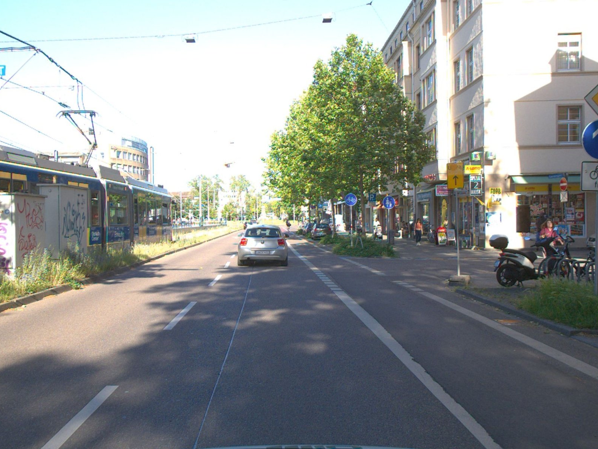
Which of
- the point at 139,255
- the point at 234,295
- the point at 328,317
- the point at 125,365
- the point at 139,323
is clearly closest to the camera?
the point at 125,365

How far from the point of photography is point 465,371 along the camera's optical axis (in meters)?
6.29

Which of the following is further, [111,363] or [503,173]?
[503,173]

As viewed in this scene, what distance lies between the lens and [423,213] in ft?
148

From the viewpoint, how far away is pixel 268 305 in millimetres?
11132

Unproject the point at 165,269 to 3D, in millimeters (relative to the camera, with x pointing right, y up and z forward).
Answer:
(-4437, -1415, 19973)

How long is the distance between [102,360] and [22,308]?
461cm

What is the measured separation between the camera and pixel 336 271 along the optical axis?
1956 cm

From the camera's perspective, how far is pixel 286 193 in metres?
57.5

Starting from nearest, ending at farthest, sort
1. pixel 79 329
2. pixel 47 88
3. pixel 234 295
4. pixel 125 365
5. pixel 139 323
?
1. pixel 125 365
2. pixel 79 329
3. pixel 139 323
4. pixel 234 295
5. pixel 47 88

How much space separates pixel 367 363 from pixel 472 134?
28.7 m

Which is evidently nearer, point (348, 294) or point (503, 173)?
point (348, 294)

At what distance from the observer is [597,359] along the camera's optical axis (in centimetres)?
697

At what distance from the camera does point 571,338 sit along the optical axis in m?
8.25

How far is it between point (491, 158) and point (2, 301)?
2495cm

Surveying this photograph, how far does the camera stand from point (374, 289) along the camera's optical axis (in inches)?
562

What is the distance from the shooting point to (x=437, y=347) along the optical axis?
7.55 m

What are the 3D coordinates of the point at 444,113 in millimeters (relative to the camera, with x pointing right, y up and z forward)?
(8751, 6352, 36399)

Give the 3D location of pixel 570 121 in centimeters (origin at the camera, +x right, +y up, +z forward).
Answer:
(1356, 491, 3049)

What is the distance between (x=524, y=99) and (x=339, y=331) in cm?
2548

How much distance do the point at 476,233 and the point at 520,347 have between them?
26.2m

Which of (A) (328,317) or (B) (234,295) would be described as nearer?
(A) (328,317)

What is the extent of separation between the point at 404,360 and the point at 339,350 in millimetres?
847
